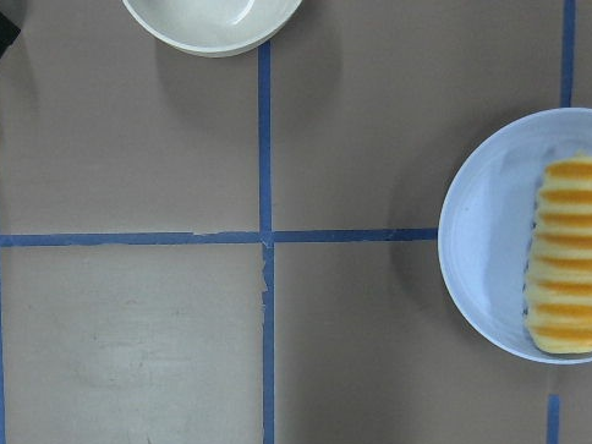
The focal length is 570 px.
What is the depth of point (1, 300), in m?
0.502
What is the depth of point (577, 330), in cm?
43.4
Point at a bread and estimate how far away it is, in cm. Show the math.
Location: (569, 257)
Endpoints: (571, 158), (571, 354)
Span in the image = 354 − 158 = 196 px
True span ≈ 15.1 cm
Depth = focal length × true span ÷ span in the image = 570 × 15.1 ÷ 196 = 43.9 cm
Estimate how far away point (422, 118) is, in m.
0.467
